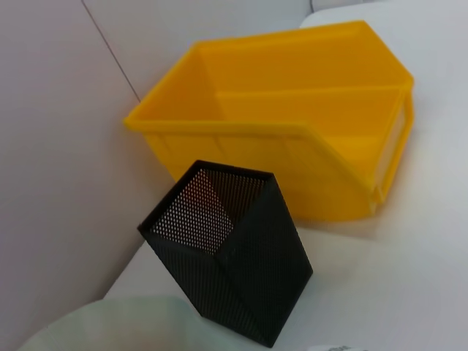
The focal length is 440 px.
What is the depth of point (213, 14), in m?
0.54
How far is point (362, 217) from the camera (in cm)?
38.3
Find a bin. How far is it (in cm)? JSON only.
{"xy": [309, 106], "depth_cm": 45.5}
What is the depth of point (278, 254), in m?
0.31
